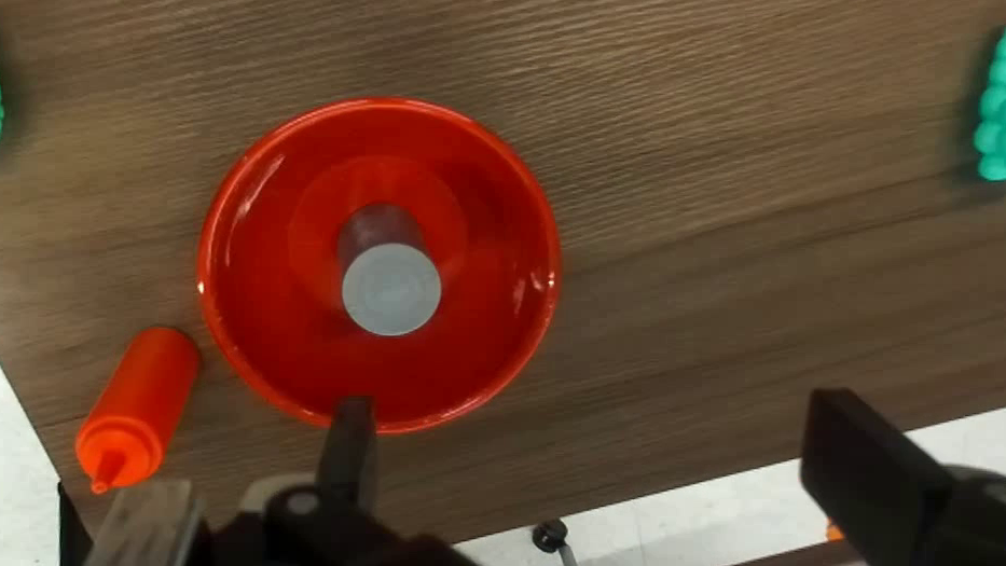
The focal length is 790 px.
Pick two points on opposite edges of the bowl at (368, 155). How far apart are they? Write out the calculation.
Actual span ~ 15.4 cm
Edges: (200, 241), (557, 286)
Span in pixels = sqrt((557 - 200)**2 + (286 - 241)**2) = 360 px
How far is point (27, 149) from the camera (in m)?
0.360
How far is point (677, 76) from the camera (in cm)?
37.9
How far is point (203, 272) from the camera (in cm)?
34.1
